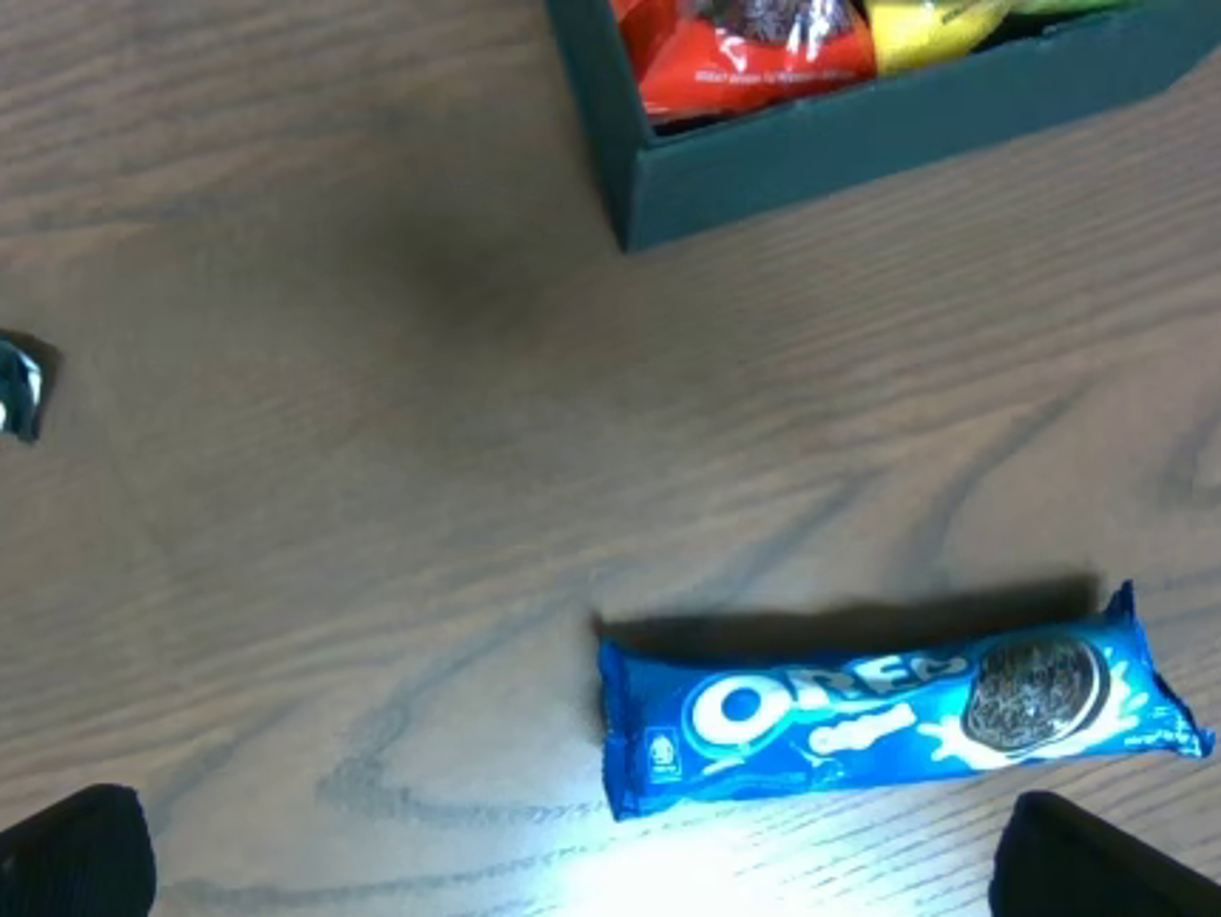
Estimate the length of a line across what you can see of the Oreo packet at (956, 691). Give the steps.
Physical span ≈ 16.5 cm
Edge pixels: (608, 729), (1153, 671)
Span in the image = √((1153 - 608)² + (729 - 671)²) = 548 px
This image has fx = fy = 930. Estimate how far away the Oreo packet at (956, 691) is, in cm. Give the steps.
Depth = focal length × physical span / span in the image = 930 × 16.5 / 548 = 28.0 cm
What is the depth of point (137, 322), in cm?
33.2
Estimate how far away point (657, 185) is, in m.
0.273
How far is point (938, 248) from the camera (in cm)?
32.8
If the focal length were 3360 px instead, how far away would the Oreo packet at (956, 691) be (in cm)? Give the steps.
Depth = focal length × physical span / span in the image = 3360 × 16.5 / 548 = 101.2 cm
